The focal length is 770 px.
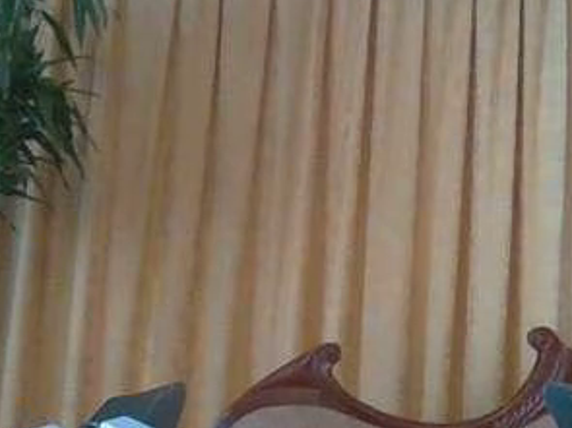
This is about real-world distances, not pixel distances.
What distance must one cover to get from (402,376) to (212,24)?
1346 mm

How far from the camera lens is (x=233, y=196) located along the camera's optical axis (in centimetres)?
257.0

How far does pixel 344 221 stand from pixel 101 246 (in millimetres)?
808

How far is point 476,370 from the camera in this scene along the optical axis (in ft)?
7.982

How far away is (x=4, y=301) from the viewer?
2.555 metres

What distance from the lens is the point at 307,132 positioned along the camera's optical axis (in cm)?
256.9

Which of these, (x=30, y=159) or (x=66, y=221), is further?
(x=66, y=221)

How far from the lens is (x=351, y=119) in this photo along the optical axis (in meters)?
2.554

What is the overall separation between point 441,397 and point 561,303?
0.495m

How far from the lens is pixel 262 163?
8.462ft

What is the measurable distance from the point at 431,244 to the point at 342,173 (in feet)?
1.241

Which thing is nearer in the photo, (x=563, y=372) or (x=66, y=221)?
(x=563, y=372)

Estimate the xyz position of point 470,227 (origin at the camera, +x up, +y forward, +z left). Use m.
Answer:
(-0.045, 2.495, -0.609)

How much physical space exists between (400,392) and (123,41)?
1.500 meters

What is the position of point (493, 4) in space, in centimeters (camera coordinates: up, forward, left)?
(71.1, 256.0, -70.5)

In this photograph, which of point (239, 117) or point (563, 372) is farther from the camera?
point (239, 117)

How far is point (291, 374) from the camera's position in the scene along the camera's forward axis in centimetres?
195.8

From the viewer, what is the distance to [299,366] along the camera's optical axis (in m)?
1.963

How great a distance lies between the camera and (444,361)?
97.22 inches

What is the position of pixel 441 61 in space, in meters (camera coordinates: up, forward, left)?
(0.519, 2.566, -0.526)

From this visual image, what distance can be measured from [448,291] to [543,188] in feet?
1.500
